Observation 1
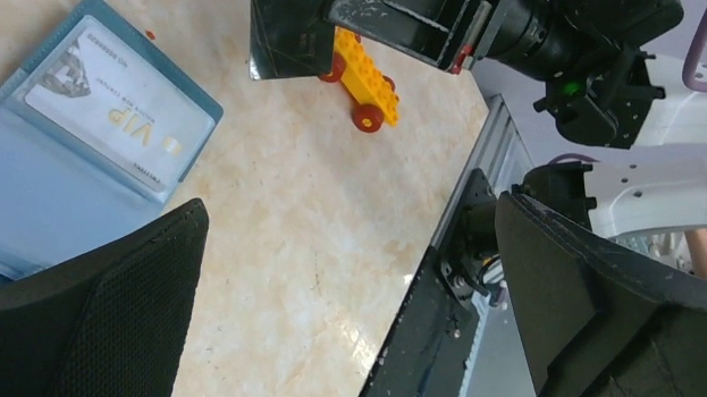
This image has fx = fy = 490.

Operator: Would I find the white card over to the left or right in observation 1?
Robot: Left
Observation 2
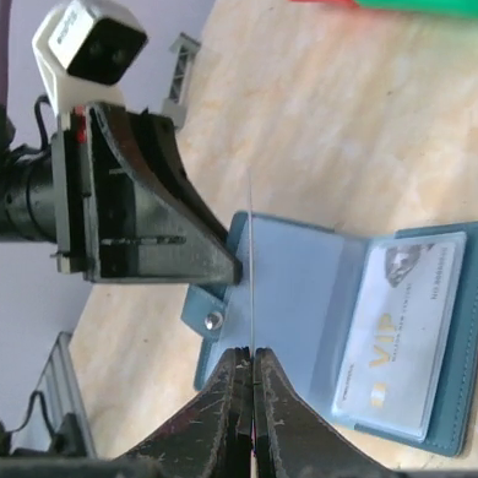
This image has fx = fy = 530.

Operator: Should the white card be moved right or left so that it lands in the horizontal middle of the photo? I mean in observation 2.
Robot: Left
